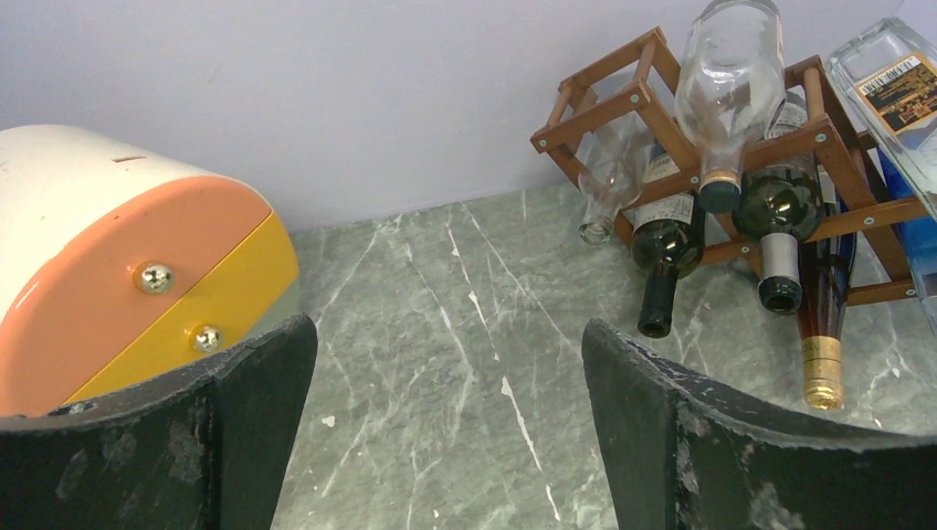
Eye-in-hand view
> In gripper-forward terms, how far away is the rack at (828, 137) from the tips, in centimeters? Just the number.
25.5
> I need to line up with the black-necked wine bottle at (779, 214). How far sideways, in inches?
11.0 right
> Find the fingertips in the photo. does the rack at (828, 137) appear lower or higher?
higher
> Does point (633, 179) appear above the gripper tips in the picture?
yes
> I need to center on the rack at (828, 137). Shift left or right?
right
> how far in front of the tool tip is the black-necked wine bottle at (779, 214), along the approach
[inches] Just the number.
8.8
